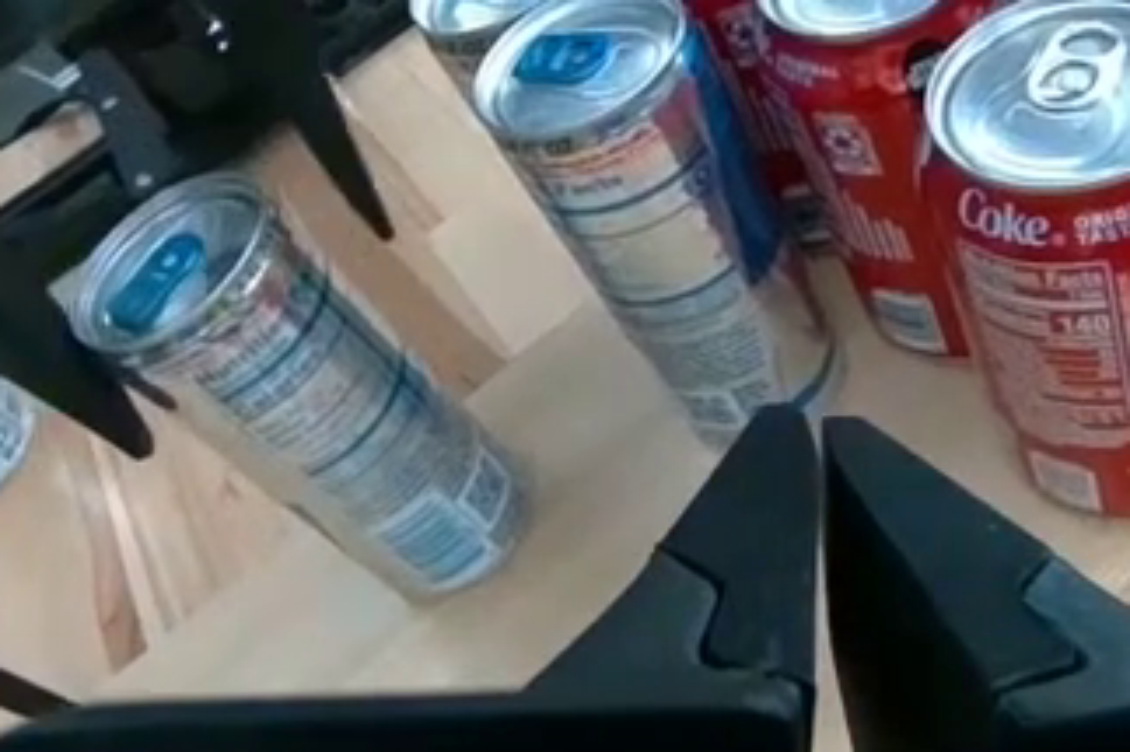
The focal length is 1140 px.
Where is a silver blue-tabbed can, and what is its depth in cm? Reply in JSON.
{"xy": [208, 306], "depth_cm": 25.0}
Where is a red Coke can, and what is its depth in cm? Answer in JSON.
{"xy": [1086, 173], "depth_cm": 20.1}
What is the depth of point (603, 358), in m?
0.382
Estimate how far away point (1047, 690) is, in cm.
5.8
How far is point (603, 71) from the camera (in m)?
0.252
